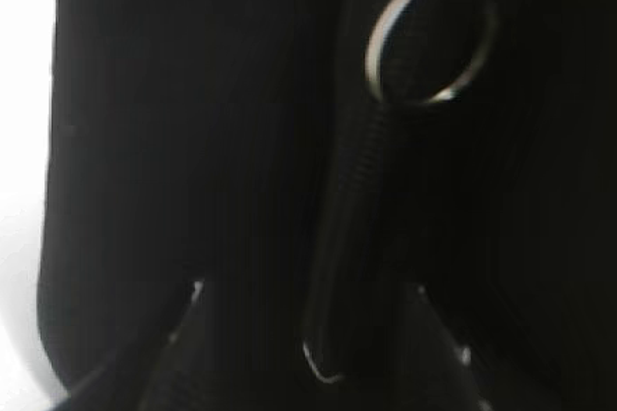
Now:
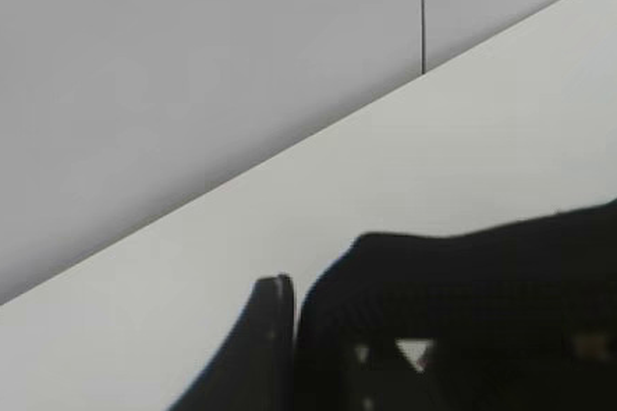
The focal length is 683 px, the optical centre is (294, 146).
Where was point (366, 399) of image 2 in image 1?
on the gripper
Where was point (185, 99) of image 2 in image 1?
out of view
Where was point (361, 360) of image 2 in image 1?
on the gripper
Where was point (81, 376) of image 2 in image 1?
out of view
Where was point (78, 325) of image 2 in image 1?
out of view
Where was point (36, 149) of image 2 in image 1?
out of view
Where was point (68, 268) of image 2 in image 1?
out of view
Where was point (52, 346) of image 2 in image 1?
out of view
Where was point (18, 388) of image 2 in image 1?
out of view
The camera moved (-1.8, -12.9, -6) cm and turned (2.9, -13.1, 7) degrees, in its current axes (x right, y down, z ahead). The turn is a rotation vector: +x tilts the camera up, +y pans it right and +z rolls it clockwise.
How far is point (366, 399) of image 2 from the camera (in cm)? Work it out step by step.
In image 1: it moves with the camera, so can't triangulate
Depth by eye ≈ 8.0 cm
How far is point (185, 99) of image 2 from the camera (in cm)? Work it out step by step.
In image 1: out of view, so can't triangulate
Depth by eye ≈ 44.1 cm
